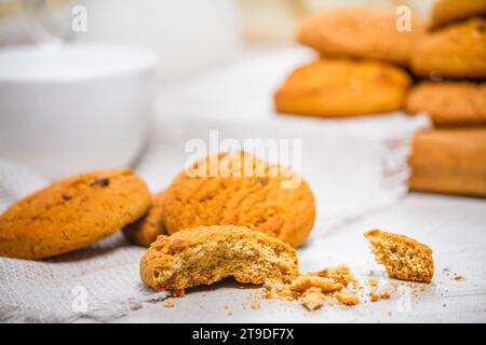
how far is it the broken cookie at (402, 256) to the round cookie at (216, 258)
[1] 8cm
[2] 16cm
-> 1
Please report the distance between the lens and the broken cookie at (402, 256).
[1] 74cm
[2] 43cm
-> 2
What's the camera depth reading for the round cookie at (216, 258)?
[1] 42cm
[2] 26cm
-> 1
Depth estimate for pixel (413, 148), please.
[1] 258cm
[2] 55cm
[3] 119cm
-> 2
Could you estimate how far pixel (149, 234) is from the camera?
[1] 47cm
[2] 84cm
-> 1
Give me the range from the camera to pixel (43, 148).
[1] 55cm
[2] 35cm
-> 1
